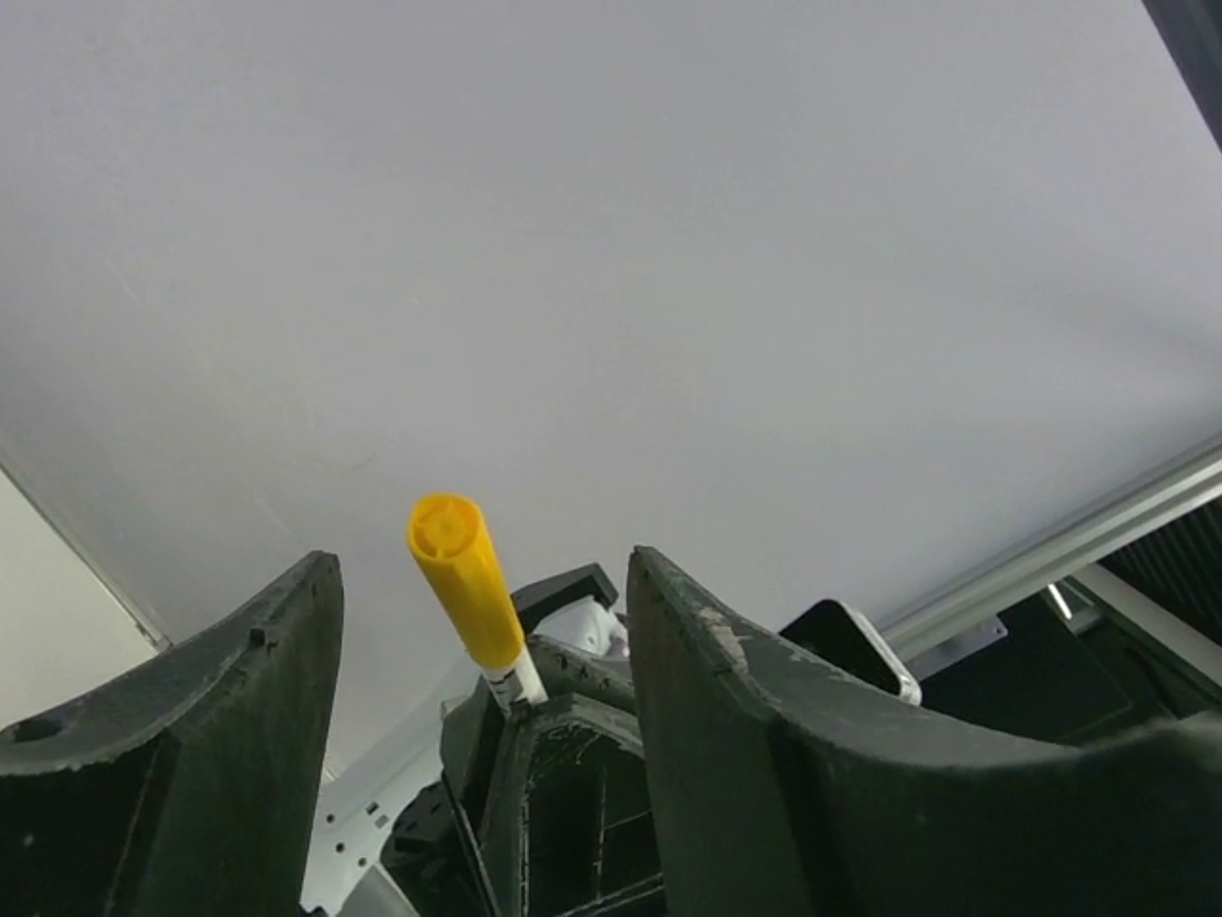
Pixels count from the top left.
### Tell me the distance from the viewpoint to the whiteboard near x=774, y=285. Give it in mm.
Roughly 674 mm

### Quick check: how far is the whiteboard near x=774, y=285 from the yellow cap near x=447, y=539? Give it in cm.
Roughly 61.6 cm

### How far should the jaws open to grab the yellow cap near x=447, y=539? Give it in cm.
Roughly 1.1 cm

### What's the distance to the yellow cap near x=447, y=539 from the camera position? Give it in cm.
Roughly 12.7 cm

